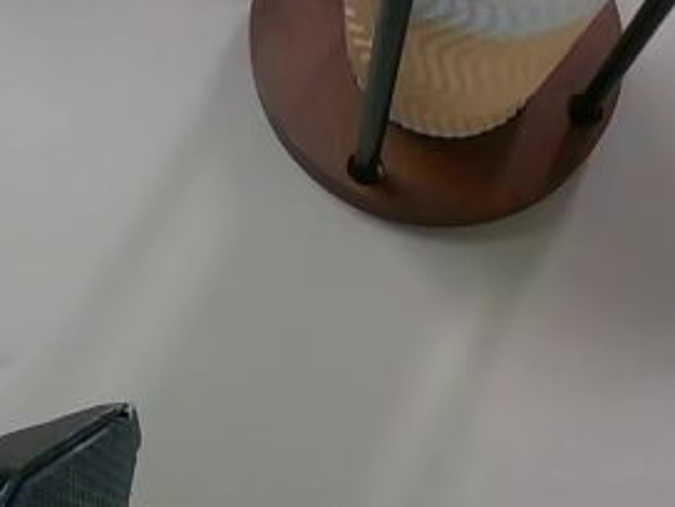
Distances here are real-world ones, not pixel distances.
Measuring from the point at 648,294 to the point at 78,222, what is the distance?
155 millimetres

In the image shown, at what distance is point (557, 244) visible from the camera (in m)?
0.266

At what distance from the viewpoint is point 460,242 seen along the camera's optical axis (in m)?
0.264

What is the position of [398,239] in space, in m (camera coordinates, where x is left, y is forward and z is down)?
(-0.017, 0.264, -0.003)

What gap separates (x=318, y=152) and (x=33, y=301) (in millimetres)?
83

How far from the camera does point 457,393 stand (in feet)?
0.831

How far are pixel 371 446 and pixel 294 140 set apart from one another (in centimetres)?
8.2

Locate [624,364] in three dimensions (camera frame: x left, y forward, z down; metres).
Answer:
(-0.077, 0.259, 0.030)

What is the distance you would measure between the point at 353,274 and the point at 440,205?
29 millimetres

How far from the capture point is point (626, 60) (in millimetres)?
234

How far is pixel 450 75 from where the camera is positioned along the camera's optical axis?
0.218 metres

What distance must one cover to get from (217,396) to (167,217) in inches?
2.00

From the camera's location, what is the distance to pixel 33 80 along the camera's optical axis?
27.6 cm

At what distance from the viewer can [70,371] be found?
250 mm

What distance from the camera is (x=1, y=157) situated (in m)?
0.268

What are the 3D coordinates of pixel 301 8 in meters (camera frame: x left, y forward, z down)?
(0.009, 0.271, -0.066)

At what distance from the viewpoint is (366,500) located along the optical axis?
242mm

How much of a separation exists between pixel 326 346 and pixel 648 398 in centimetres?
8.7
